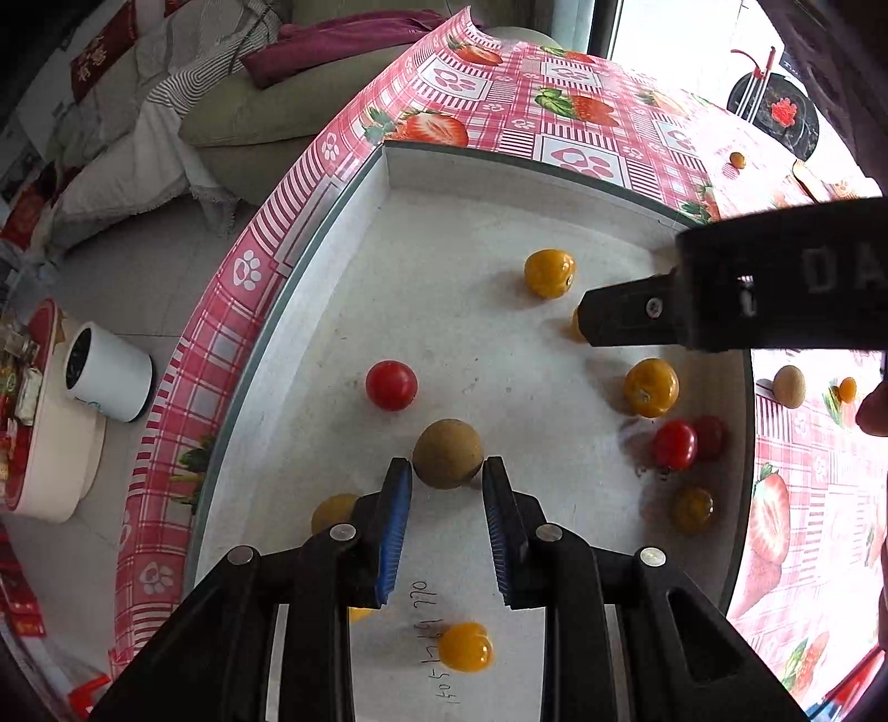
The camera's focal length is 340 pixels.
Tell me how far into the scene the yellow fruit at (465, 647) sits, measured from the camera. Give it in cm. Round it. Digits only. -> 9
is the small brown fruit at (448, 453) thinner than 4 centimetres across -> Yes
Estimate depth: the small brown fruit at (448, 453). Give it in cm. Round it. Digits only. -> 11
